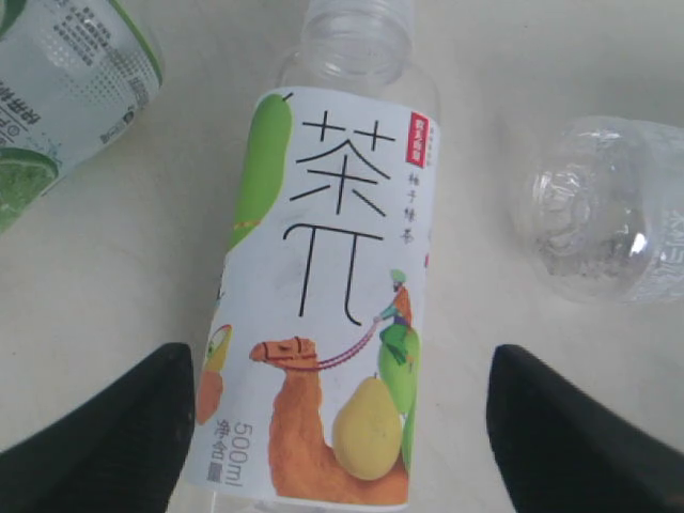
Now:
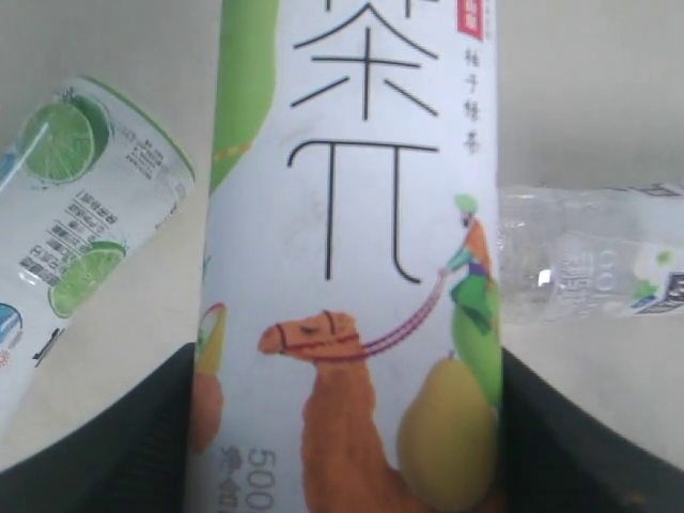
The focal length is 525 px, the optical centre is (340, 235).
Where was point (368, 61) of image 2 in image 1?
moved
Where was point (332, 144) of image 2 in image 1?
moved
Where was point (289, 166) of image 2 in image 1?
moved
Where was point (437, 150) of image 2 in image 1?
moved
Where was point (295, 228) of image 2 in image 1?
moved
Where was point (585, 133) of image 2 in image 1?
[671, 67]
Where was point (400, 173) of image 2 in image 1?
moved
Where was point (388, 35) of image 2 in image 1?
moved
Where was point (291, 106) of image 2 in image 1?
moved
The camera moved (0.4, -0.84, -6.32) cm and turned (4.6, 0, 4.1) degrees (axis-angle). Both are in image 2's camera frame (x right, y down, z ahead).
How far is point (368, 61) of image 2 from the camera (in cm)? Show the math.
Same point in image 1: it moved, so can't triangulate
Depth ≈ 9.4 cm
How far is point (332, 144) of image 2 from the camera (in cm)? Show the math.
Same point in image 1: it moved, so can't triangulate
Depth ≈ 9.1 cm
